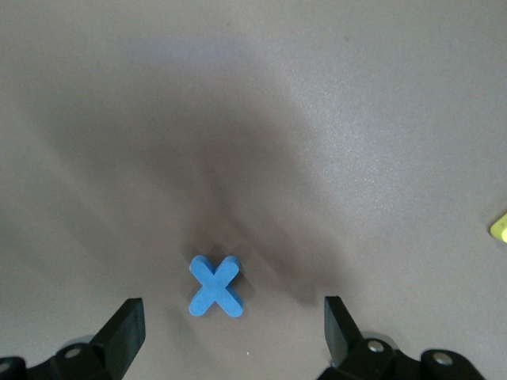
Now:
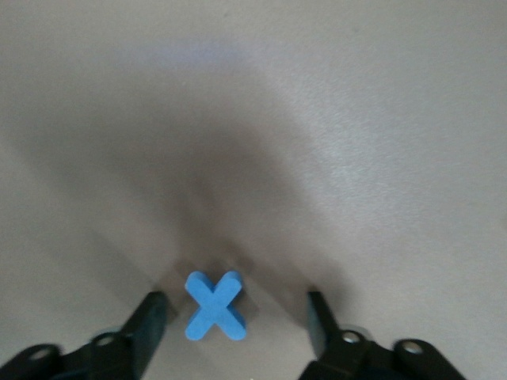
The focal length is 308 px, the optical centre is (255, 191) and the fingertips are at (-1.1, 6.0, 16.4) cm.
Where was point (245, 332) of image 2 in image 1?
[243, 310]
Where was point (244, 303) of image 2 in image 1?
[242, 285]
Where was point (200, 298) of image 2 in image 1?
[202, 279]
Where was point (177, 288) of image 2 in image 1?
[182, 269]
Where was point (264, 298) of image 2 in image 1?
[261, 280]
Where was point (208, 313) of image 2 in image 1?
[209, 293]
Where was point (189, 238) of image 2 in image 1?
[193, 225]
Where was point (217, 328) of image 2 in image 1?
[217, 306]
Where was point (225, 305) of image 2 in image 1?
[224, 286]
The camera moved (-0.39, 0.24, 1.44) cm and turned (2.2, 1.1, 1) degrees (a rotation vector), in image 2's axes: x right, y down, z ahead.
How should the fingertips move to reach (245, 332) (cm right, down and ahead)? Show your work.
Same point in image 1: (243, 310)
Lens distortion: small
Corrected for the turn = (243, 310) rotated by (-2.2, -1.1, -1) degrees = (239, 324)
Parallax in y = 324 - 332 = -8 px, too small to triangulate
Depth ≈ 14.6 cm
Right of the camera = (x - centre x) * depth / focal length = (245 - 255) * 14.6 / 308 = -0.5 cm
Down from the camera = (y - centre y) * depth / focal length = (332 - 191) * 14.6 / 308 = 6.7 cm
Offset = (right, down, depth) - fingertips = (-0.5, 6.7, 14.6) - (-1.1, 6.0, 16.4) = (0.6, 0.7, -1.8) cm
Between the fingers? yes
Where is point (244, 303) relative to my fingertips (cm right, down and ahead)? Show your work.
Same point in image 1: (242, 285)
Lens distortion: small
Corrected for the turn = (242, 285) rotated by (-2.2, -1.1, -1) degrees = (238, 298)
Parallax in x = 238 - 244 = -6 px, too small to triangulate
Depth ≈ 15.1 cm
Right of the camera = (x - centre x) * depth / focal length = (244 - 255) * 15.1 / 308 = -0.5 cm
Down from the camera = (y - centre y) * depth / focal length = (303 - 191) * 15.1 / 308 = 5.5 cm
Offset = (right, down, depth) - fingertips = (-0.5, 5.5, 15.1) - (-1.1, 6.0, 16.4) = (0.6, -0.5, -1.3) cm
Between the fingers? yes
